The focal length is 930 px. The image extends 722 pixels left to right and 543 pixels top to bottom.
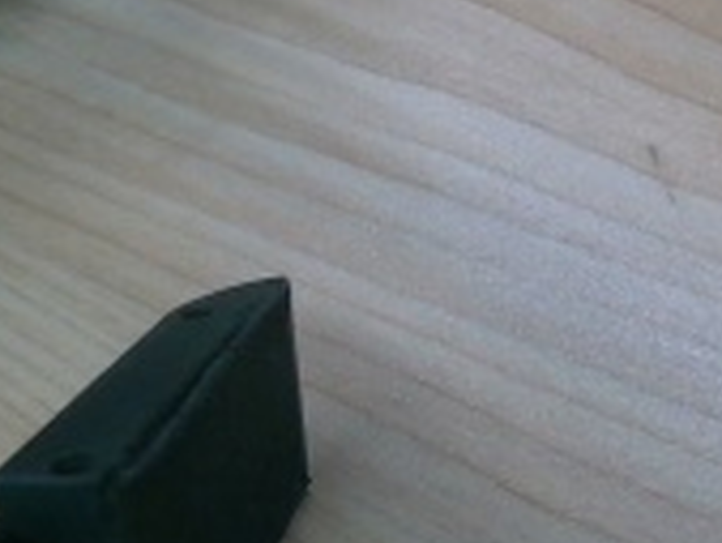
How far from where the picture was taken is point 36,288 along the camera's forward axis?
130 millimetres

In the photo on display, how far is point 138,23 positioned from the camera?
0.149 meters

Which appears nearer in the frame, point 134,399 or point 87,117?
point 134,399

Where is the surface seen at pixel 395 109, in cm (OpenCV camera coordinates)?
(0.5, -2.3, 13.2)

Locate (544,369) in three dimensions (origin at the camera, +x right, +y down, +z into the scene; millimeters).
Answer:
(22, 12, 109)

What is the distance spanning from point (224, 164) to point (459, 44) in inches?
1.46

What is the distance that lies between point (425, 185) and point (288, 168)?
1.9 centimetres

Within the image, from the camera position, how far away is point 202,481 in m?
0.074

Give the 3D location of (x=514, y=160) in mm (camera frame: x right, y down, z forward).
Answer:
(21, -15, 124)

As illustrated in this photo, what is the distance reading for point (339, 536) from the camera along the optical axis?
0.106 meters

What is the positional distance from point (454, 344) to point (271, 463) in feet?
0.110

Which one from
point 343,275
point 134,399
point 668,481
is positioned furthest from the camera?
point 343,275

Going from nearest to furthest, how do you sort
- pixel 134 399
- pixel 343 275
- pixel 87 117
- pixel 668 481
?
1. pixel 134 399
2. pixel 668 481
3. pixel 343 275
4. pixel 87 117

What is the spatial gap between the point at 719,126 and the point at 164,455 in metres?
0.087

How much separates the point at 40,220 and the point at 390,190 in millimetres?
46

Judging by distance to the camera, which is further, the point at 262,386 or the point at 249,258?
the point at 249,258

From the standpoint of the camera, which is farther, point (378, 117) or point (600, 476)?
point (378, 117)

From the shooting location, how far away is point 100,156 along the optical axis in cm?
13.8

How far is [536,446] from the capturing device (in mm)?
105

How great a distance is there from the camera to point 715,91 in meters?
0.123

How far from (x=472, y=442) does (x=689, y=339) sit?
0.029m

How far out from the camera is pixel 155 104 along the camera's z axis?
141mm

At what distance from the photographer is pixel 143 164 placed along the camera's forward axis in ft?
0.445
